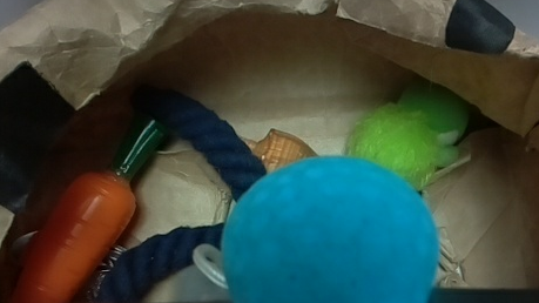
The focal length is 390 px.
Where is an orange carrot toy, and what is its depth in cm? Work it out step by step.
Position in the image: (95, 208)
Edge pixels: (57, 205), (113, 243)
Apparent span = sqrt((113 - 57)**2 + (243 - 205)**2) = 68 px
Actual span ~ 2.9 cm
Depth = focal length * actual span / apparent span = 390 * 2.9 / 68 = 16.6 cm
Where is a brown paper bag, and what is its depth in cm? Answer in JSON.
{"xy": [294, 32], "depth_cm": 16.6}
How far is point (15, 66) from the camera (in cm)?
10.3
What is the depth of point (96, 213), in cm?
16.4
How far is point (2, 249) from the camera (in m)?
0.116
